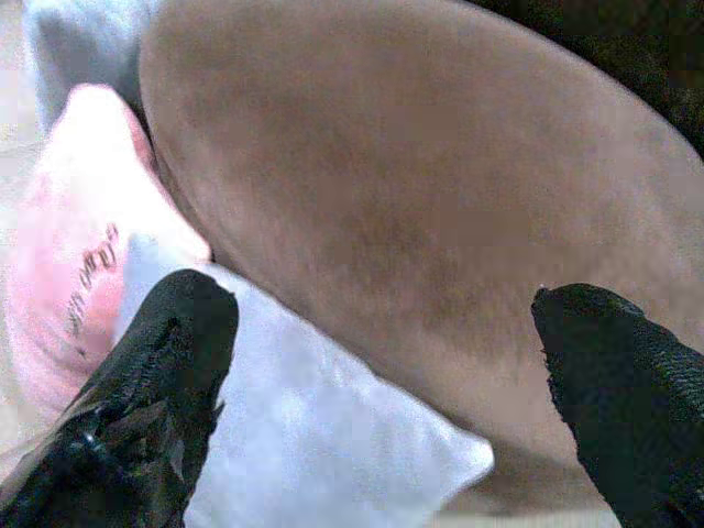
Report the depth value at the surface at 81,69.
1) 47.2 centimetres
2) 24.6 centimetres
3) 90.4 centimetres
1)

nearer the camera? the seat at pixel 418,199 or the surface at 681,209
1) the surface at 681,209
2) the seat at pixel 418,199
2)

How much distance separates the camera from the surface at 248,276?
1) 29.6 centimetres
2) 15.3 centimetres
1)

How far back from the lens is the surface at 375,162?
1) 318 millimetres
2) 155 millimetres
1)

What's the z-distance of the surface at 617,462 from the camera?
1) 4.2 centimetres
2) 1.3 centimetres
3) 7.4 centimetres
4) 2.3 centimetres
3)

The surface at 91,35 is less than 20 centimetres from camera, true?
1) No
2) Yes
1)

